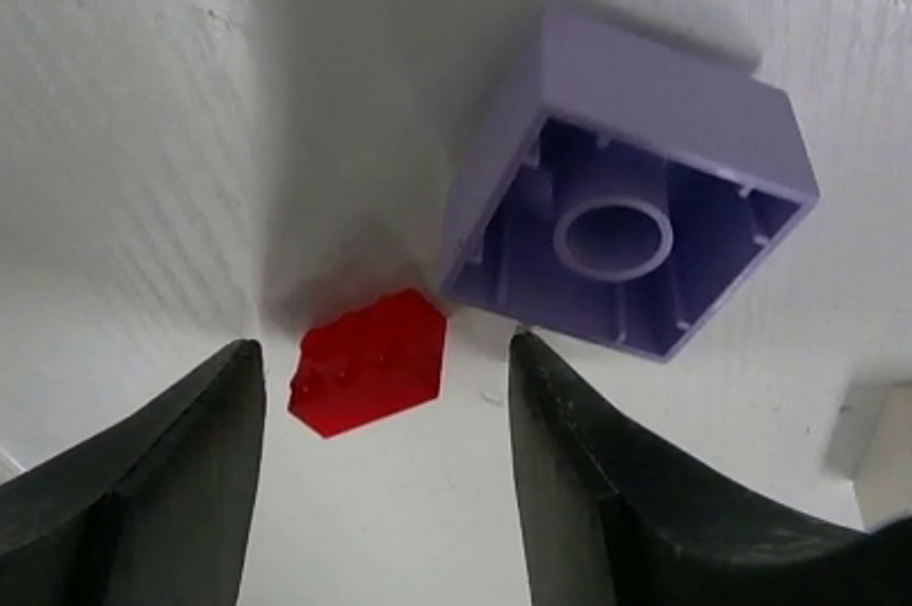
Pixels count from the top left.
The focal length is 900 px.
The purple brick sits 0.097 m from the camera.
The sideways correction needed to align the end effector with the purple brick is 0.028 m right.
